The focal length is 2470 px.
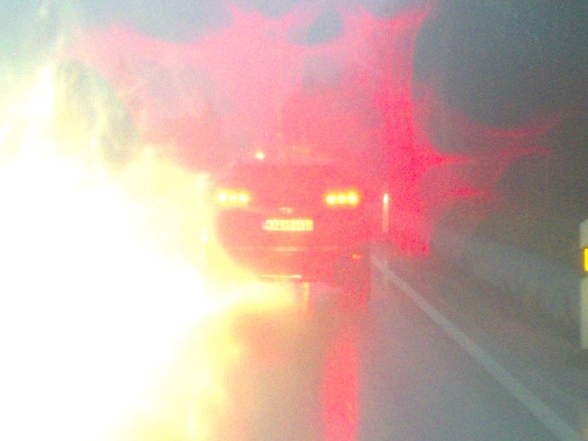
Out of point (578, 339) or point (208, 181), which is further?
point (208, 181)

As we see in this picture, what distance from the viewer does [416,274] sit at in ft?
80.7

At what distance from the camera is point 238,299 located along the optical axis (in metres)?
24.5

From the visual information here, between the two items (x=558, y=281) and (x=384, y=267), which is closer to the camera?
(x=558, y=281)

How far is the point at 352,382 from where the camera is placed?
24.4m

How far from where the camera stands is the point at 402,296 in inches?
970

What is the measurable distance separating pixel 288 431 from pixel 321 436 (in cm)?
34

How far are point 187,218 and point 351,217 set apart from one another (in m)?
1.63

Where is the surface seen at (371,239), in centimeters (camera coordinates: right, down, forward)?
(76, 19, 2453)

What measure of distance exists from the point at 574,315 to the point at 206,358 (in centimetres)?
556

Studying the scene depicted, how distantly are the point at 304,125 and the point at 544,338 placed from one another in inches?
202

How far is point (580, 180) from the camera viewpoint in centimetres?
2017

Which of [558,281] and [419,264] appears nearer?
[558,281]

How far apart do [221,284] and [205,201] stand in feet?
2.73

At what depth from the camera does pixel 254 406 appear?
80.7ft

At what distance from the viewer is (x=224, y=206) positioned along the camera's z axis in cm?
2446

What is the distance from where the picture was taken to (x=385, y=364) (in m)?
24.4

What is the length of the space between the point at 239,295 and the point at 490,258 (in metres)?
4.99

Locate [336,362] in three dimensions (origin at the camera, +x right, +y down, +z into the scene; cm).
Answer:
(42, 140, 2455)

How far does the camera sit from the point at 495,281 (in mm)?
20166

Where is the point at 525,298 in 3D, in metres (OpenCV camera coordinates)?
(1.89, 0.63, 20.16)
